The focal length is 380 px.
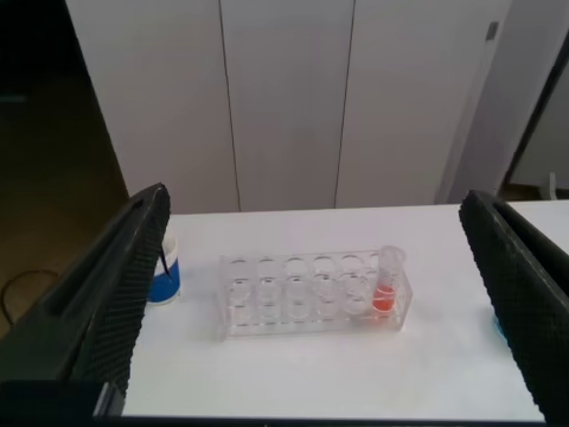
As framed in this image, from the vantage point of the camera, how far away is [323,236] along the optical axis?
0.633 meters

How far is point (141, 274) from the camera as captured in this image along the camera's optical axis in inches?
3.84

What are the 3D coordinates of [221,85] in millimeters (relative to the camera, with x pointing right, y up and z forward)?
(-206, 413, 1237)

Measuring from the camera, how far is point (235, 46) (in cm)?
115.7

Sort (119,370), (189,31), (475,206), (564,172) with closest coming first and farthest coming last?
(119,370), (475,206), (189,31), (564,172)

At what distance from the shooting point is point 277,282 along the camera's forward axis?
47.8 centimetres

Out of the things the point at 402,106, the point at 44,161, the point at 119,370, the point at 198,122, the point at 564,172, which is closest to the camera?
the point at 119,370

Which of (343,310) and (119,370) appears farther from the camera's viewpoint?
(343,310)

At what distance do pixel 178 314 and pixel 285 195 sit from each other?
3.491ft

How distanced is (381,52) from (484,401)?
0.984 m

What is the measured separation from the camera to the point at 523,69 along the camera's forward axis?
1145 mm

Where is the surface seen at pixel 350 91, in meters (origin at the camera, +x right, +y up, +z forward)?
(0.216, 0.399, 1.258)

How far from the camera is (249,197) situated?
1550mm

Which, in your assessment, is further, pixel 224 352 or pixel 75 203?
pixel 75 203

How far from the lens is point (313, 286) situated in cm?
47.6

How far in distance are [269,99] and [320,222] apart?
0.751 m

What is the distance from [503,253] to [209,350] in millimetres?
444

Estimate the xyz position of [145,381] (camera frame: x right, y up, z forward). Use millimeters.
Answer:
(-165, -199, 451)

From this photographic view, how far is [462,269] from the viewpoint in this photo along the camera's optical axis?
578mm

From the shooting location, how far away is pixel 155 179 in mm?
1329

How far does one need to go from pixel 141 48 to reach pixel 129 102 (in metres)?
0.167

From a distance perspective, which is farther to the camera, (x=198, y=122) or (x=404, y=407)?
(x=198, y=122)

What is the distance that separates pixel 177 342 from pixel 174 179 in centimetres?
95.5
